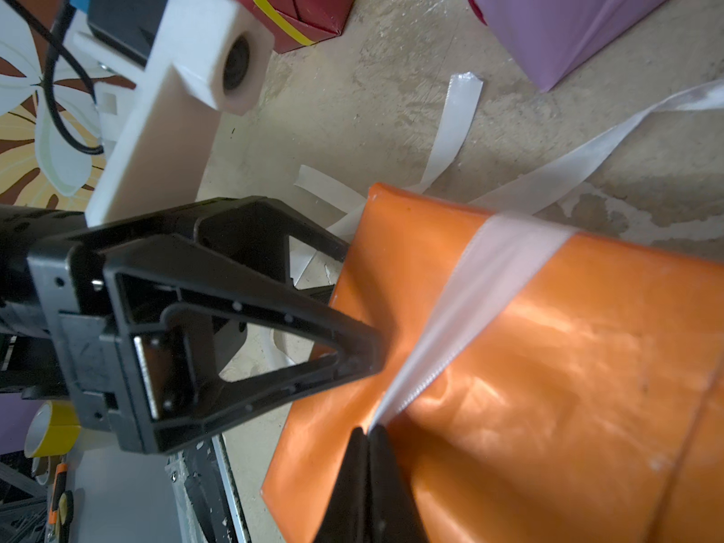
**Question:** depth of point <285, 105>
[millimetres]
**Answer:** Roughly 357 millimetres.

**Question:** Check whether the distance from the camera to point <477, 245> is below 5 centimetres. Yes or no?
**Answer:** No.

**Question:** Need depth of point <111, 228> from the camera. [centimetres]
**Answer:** Roughly 10.1 centimetres.

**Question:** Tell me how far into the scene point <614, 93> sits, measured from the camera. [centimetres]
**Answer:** Roughly 14.4 centimetres.

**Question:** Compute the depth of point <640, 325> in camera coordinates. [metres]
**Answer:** Roughly 0.071 metres.

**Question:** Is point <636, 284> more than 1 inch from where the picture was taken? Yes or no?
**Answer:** Yes.

